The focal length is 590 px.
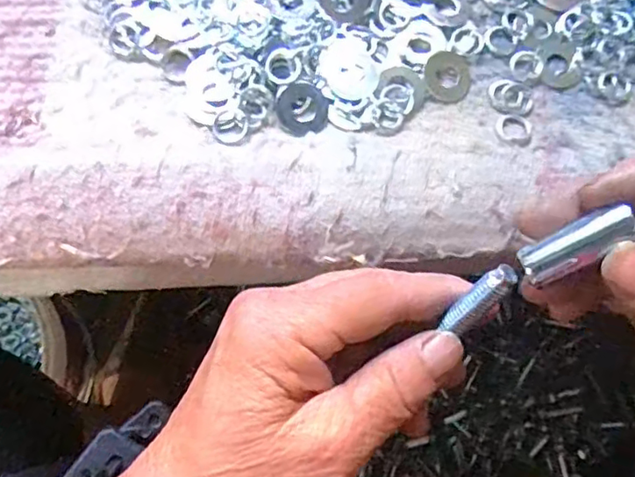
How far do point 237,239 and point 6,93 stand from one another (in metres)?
0.109

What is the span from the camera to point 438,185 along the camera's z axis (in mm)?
231

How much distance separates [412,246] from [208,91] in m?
0.101

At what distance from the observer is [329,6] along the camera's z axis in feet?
0.814

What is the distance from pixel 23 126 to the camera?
0.226 meters

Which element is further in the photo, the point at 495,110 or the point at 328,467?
the point at 495,110

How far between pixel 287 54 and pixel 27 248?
0.406 feet

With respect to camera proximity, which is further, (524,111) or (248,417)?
(524,111)

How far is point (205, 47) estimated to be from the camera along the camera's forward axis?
243mm

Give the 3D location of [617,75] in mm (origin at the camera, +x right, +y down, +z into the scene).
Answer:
(129, -70, 254)

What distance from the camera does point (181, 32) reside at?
0.800 ft

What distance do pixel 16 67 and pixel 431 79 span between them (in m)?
0.169

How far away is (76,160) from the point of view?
219mm

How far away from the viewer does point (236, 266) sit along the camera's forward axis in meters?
0.227

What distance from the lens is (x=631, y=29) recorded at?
0.258 metres

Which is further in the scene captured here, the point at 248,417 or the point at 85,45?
the point at 85,45

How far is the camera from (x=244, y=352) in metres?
0.173

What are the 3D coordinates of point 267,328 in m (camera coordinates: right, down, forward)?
(-0.015, 0.026, 0.172)

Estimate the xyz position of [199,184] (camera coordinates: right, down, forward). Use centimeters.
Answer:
(-4.4, -2.0, 22.2)

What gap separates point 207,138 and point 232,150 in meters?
0.011

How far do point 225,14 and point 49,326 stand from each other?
0.370m
